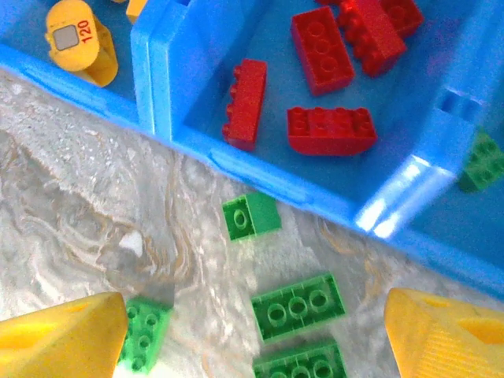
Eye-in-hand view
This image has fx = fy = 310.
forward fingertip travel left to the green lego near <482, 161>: 14.6 centimetres
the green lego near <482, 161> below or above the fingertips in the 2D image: above
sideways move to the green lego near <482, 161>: 17.2 centimetres right
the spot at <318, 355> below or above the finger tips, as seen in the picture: below
